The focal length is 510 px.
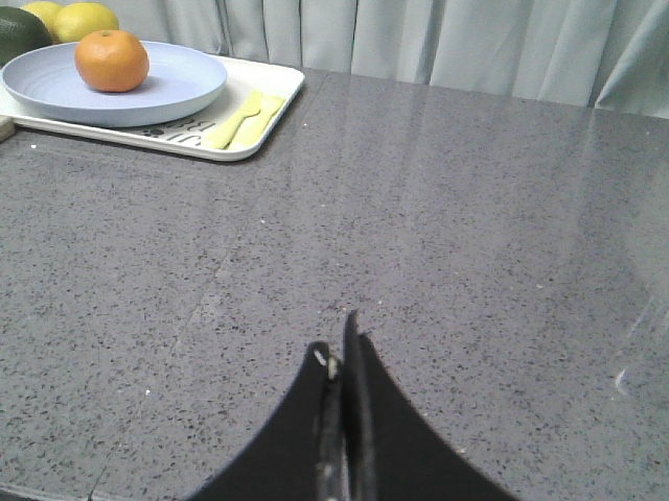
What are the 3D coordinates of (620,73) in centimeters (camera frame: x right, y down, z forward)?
(38.0, -21.7, 68.2)

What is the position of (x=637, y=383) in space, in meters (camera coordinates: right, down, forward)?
(0.181, 0.086, 0.307)

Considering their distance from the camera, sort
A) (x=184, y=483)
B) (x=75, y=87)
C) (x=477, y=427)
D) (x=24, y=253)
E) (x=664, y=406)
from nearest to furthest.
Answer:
(x=184, y=483), (x=477, y=427), (x=664, y=406), (x=24, y=253), (x=75, y=87)

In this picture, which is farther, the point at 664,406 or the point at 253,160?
the point at 253,160

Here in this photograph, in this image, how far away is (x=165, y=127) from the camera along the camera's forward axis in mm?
524

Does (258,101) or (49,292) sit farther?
(258,101)

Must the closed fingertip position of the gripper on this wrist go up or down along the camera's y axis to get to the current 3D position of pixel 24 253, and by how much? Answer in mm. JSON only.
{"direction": "up", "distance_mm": 22}

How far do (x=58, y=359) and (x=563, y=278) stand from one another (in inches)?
13.34

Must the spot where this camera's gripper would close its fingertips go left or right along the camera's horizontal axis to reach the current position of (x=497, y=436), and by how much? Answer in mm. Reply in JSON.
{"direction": "right", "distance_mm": 83}

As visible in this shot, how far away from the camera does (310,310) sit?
0.331 meters

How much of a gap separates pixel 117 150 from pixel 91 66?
121mm

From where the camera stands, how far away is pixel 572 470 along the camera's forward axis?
10.09 inches

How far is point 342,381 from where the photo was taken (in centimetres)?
9.4

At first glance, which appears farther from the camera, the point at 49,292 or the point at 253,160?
the point at 253,160

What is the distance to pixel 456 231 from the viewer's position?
0.424m

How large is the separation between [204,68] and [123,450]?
50.5 cm

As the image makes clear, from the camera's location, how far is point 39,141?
47.9 cm

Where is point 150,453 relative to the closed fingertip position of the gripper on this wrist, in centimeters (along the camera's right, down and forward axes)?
(-8.8, 6.9, 12.6)

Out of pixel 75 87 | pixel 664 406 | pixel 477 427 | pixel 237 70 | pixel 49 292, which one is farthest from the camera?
pixel 237 70

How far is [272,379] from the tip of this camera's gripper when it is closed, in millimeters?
177

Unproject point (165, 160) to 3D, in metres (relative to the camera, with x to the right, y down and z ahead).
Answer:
(-0.152, -0.072, 0.474)

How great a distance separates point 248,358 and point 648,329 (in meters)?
0.265

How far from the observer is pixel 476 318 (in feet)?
1.113

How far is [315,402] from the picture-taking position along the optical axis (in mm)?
85

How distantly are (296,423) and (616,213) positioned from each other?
47.7 cm

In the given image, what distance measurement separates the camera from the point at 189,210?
409mm

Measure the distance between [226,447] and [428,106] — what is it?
0.515 m
